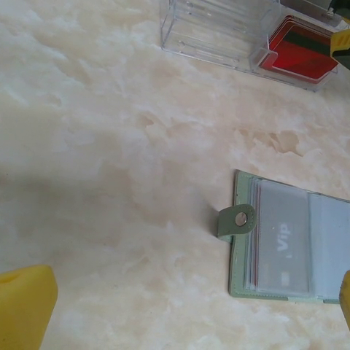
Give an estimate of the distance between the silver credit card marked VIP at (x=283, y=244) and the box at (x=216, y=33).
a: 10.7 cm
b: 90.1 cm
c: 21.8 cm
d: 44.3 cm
c

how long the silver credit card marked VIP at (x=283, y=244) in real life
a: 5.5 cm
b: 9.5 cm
b

